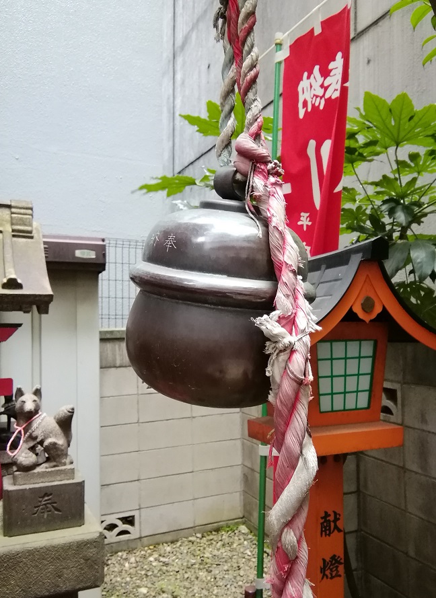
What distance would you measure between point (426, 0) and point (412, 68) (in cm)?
105

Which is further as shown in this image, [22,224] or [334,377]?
[22,224]

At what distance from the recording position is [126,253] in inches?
203

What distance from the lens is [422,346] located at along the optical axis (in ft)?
7.77

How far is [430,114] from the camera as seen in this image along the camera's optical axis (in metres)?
1.67

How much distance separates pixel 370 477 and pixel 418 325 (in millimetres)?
1590

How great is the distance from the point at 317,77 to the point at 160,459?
10.8 ft

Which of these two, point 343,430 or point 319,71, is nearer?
point 343,430

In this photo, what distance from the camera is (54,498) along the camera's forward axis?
2131 mm

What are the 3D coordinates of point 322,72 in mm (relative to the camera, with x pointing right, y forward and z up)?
(466, 2027, 1007)

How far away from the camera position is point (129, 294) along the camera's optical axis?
16.7 feet

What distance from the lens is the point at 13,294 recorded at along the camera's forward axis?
6.49 ft

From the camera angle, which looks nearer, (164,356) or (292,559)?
(292,559)

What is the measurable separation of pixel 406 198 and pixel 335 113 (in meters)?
0.49

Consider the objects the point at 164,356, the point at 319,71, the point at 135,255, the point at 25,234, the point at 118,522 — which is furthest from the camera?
the point at 135,255

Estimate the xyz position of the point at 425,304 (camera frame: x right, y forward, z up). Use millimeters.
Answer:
(921, 2020, -24)

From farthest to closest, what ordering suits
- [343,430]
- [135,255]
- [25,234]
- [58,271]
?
1. [135,255]
2. [58,271]
3. [25,234]
4. [343,430]

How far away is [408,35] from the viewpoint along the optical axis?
2.64m

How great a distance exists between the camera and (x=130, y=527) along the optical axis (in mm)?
3900

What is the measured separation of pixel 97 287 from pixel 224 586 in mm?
2428

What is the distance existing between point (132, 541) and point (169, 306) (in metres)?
4.00

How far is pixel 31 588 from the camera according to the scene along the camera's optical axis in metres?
2.03

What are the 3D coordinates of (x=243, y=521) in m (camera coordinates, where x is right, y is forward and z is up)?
(0.24, 4.30, -2.10)
